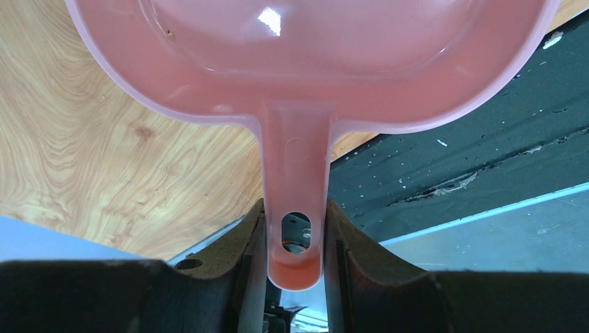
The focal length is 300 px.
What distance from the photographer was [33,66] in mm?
175

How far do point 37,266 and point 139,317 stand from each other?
1.4cm

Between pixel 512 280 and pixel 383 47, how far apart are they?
0.328 ft

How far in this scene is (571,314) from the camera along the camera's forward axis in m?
0.031

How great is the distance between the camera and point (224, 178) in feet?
0.827

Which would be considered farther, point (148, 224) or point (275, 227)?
point (148, 224)

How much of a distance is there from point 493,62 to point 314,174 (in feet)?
0.224

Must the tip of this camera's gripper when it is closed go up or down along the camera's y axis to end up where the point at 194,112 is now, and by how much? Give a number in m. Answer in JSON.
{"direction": "up", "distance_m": 0.038}

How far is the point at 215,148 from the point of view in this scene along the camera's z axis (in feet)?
0.716

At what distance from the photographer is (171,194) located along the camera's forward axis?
0.289 meters

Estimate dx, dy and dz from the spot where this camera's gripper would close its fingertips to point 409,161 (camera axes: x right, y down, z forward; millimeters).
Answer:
(74, -22, 50)

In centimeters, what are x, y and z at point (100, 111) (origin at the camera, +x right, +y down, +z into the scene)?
(-13.4, -3.9, 20.0)

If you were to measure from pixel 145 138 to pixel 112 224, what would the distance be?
0.225m

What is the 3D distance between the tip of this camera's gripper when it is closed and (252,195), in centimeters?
12.8

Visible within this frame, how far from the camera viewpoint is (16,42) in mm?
162

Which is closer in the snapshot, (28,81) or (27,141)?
(28,81)

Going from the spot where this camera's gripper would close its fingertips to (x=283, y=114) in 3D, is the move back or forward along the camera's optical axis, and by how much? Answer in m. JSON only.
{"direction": "back", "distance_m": 0.042}

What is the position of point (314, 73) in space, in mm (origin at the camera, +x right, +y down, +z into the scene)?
(6, -39, 121)

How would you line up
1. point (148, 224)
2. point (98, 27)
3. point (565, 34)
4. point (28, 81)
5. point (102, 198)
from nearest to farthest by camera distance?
1. point (98, 27)
2. point (565, 34)
3. point (28, 81)
4. point (102, 198)
5. point (148, 224)

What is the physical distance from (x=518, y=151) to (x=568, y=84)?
48 mm

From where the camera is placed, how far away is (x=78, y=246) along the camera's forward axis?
0.477m

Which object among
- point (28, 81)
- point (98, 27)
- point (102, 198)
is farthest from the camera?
point (102, 198)

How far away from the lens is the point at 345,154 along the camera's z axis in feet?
0.676

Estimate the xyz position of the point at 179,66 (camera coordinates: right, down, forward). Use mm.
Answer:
(-47, -40, 117)

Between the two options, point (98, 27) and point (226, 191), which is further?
point (226, 191)

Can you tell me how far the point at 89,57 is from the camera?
0.164 m

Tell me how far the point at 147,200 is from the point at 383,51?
0.282 meters
